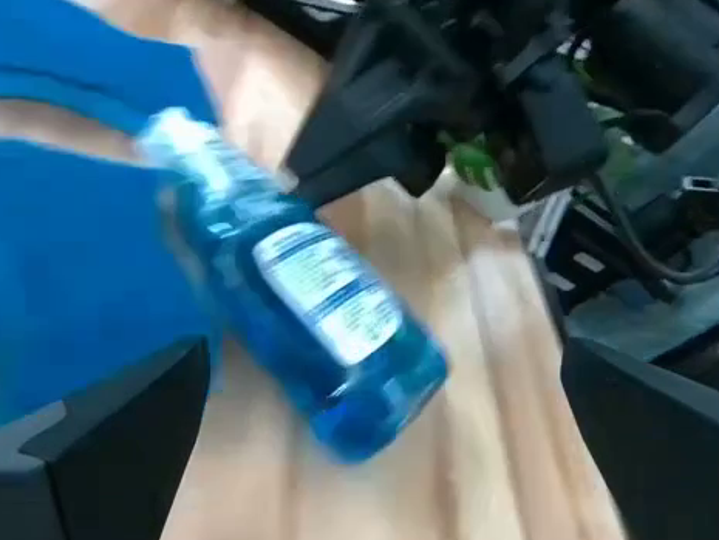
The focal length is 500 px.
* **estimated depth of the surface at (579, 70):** 25.8cm
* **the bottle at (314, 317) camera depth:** 18.8cm
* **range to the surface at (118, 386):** 7.7cm
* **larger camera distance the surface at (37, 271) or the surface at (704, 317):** the surface at (704, 317)
